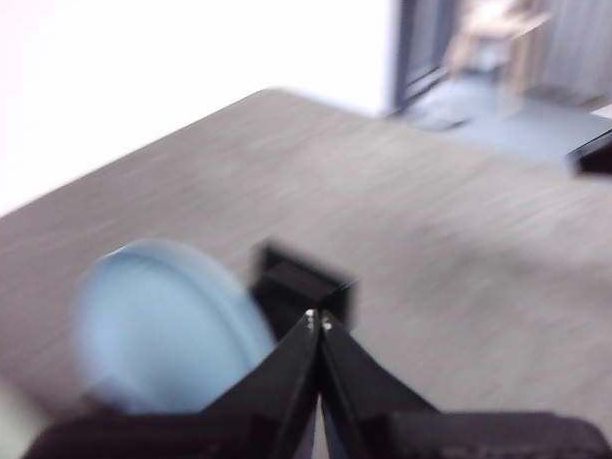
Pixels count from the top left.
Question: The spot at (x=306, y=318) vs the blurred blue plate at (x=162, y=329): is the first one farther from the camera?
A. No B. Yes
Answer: A.

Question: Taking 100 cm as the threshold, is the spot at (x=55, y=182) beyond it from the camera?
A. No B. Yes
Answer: A.

